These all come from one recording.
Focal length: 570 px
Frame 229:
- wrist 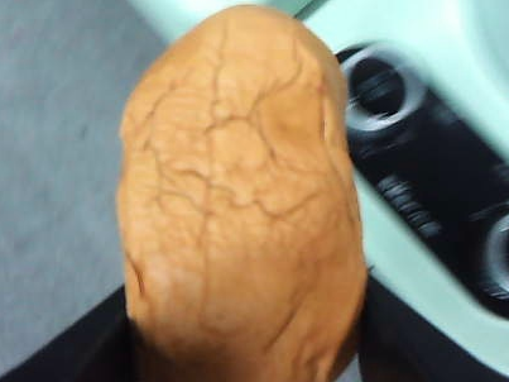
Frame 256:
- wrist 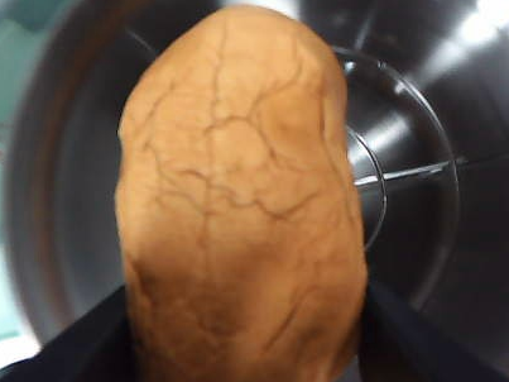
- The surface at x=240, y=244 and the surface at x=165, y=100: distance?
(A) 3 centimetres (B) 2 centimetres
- A
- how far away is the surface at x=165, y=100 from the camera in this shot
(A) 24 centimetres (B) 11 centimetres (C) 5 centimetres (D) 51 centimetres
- B
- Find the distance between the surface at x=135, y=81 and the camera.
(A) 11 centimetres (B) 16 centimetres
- B
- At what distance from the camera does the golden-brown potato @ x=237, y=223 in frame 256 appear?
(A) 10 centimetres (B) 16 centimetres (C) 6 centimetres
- A
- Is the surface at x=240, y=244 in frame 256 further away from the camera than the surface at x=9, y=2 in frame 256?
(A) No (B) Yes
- A
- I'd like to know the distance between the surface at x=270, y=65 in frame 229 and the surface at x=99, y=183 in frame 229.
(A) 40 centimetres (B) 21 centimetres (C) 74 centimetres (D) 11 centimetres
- B
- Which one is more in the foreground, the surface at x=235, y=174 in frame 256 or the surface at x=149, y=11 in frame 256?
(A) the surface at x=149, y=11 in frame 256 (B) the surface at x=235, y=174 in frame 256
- B
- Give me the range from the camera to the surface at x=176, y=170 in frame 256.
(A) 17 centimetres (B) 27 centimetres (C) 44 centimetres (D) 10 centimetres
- D
